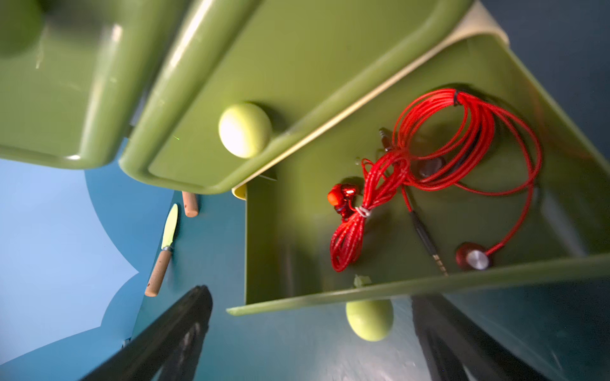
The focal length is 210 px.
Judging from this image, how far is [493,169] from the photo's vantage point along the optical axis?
0.391ft

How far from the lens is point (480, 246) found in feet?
0.381

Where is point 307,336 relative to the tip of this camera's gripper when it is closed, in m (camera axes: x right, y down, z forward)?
(0.003, 0.073, 0.088)

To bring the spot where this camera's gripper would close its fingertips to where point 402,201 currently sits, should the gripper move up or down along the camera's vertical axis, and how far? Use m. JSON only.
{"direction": "up", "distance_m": 0.038}

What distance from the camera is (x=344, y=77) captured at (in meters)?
0.092

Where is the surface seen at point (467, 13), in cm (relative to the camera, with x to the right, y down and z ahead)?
(6.1, -5.9, 8.0)

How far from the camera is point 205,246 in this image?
36.0 centimetres

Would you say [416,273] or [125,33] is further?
[416,273]

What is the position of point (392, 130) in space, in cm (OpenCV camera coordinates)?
(6.7, -3.6, 16.3)

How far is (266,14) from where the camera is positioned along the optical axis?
6.8 centimetres

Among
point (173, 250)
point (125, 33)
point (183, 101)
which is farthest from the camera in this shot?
point (173, 250)

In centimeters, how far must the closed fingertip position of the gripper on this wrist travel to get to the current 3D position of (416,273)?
8.1

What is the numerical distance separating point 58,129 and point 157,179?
0.171 feet

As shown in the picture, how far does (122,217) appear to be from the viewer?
1.761 ft

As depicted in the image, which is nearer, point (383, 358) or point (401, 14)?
point (401, 14)

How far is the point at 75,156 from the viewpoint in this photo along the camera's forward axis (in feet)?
0.355

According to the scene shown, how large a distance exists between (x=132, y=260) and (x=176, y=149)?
61.5 centimetres

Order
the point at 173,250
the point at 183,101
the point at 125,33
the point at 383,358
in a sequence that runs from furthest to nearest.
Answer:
the point at 173,250, the point at 383,358, the point at 183,101, the point at 125,33

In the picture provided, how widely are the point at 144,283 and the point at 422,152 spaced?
0.722 meters

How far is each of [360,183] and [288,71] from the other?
110 millimetres

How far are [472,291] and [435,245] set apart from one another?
0.089 feet

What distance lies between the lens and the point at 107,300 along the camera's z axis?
0.540m

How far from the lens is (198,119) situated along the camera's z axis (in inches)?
4.08

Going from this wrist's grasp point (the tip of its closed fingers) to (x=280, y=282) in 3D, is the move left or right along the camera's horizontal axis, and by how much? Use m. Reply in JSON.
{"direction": "left", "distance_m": 0.021}

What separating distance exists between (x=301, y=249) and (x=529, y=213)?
0.151 m

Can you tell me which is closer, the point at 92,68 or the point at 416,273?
the point at 92,68

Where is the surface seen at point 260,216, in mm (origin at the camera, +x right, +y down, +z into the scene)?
(-38, 29, 190)
